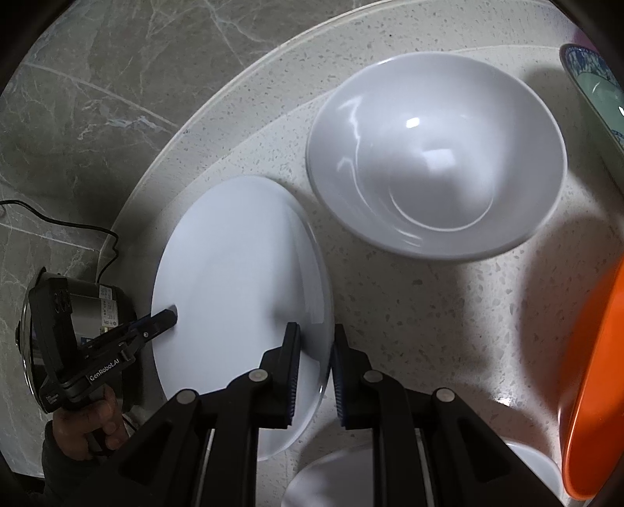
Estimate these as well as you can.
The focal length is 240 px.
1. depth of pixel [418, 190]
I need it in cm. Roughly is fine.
The camera is 12 centimeters from pixel [418, 190].
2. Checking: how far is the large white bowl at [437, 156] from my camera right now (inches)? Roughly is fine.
About 5 inches.
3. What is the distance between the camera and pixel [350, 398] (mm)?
Estimated at 67 millimeters.
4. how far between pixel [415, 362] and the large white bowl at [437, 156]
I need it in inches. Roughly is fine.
Around 5 inches.
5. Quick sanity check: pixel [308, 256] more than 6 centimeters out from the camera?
yes
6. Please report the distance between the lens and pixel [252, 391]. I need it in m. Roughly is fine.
The camera is 0.07 meters from pixel [252, 391].
